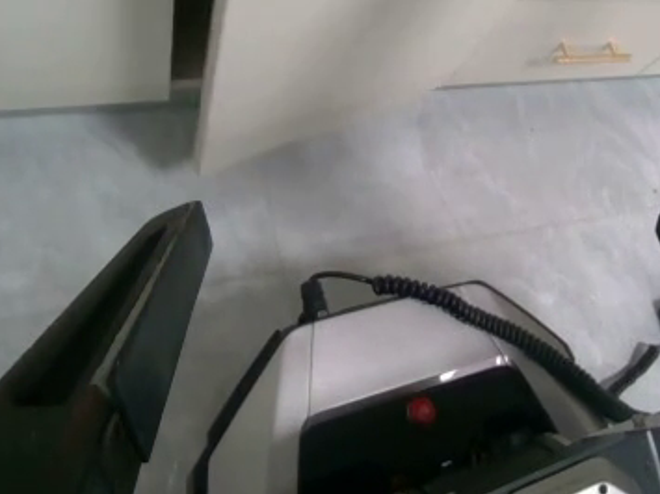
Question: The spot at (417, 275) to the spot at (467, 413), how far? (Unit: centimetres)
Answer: Approximately 30.5 centimetres.

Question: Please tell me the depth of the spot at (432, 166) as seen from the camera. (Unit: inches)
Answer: It's roughly 38.1 inches from the lens.

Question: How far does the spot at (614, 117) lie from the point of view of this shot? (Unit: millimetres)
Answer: Roughly 1102 millimetres.

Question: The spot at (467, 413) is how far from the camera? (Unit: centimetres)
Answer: Maybe 64.1 centimetres.

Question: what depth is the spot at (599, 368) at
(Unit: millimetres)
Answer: Close to 952 millimetres.

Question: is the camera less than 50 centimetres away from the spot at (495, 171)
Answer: No.

